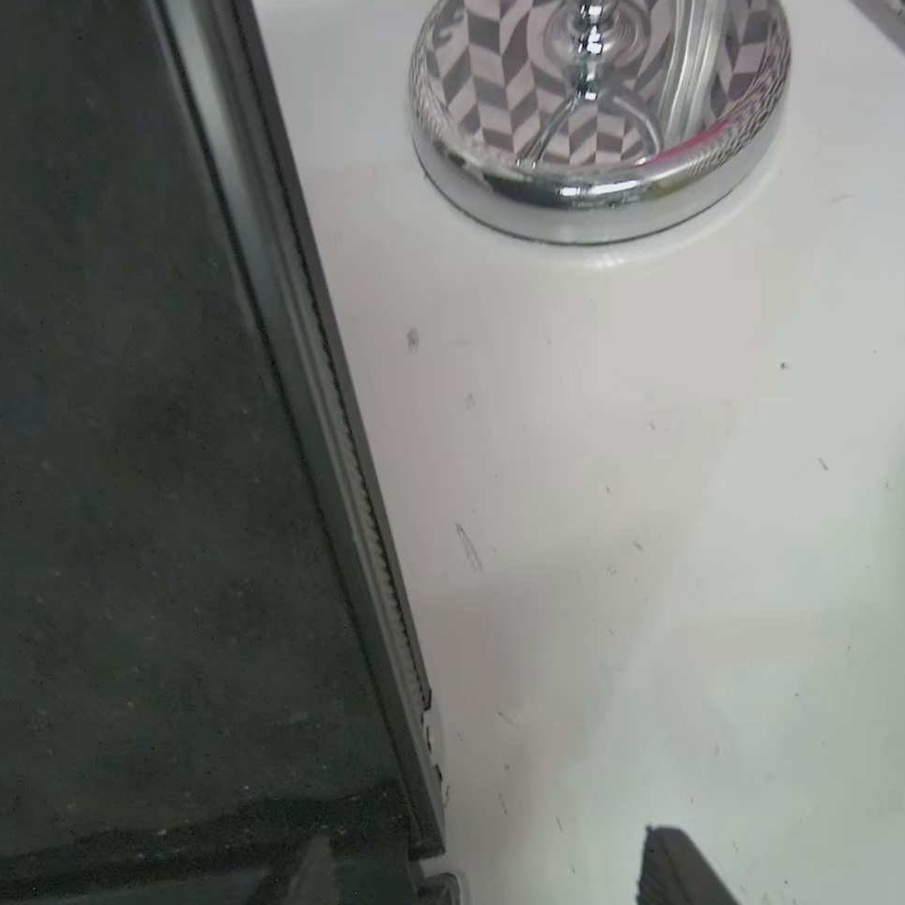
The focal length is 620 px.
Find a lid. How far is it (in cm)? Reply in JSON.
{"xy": [600, 63], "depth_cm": 26.7}
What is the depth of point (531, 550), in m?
0.20
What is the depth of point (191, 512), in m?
0.10
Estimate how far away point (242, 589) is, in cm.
10.5
